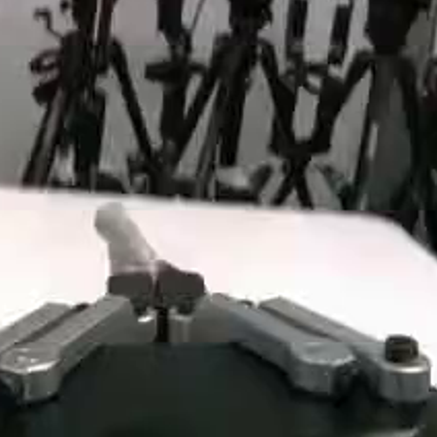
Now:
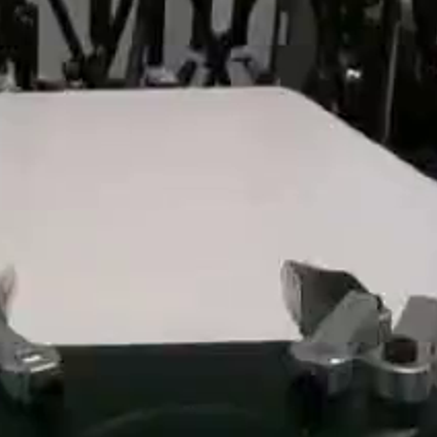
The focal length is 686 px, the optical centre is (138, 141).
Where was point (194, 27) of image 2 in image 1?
[274, 129]
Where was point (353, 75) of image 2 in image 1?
out of view
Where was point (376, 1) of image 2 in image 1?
out of view
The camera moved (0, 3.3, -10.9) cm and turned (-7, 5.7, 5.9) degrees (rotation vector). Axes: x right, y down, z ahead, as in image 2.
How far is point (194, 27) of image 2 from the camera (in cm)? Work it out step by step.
In image 1: (274, 129)
Lens distortion: small
With the camera's turn undone = (274, 129) rotated by (7, -5.7, -5.9) degrees = (199, 35)
Shift in y = 35 - 27 = 8 px, too small to triangulate
Depth: about 138.6 cm
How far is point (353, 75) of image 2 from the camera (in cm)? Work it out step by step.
In image 1: out of view, so can't triangulate
Depth: about 123.9 cm
